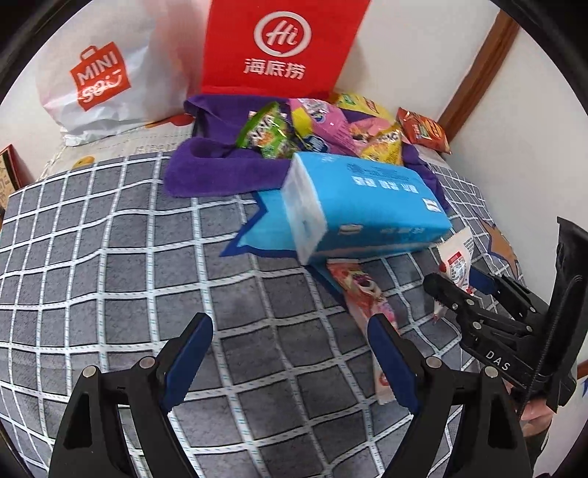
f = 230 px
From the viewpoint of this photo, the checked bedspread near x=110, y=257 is 0.141 m away.
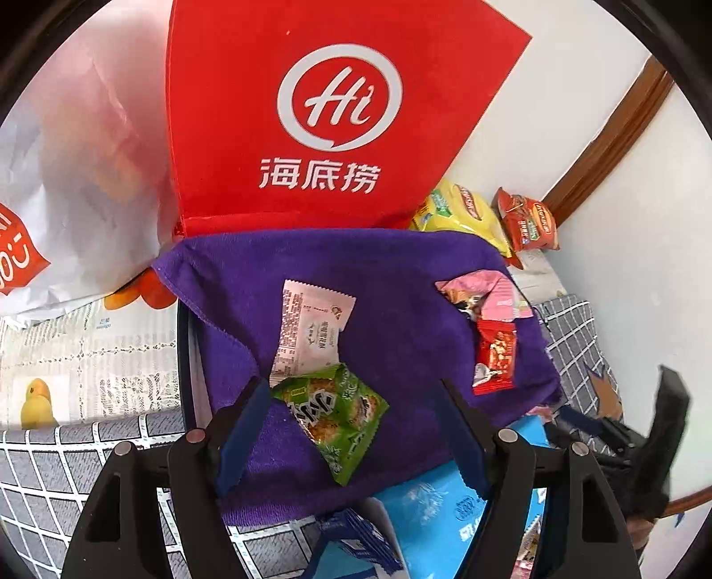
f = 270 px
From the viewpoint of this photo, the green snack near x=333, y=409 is 0.142 m away.
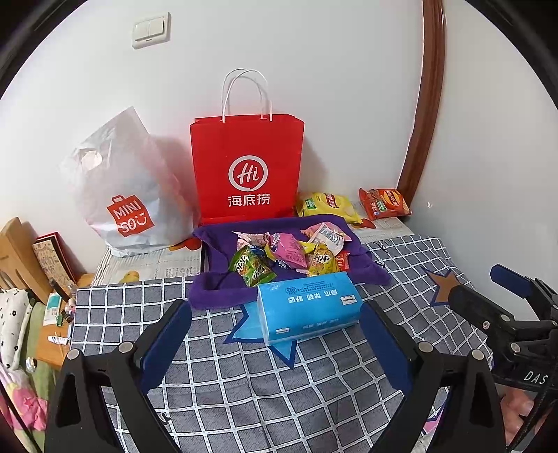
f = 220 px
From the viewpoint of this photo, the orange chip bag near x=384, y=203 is 0.632 m away.
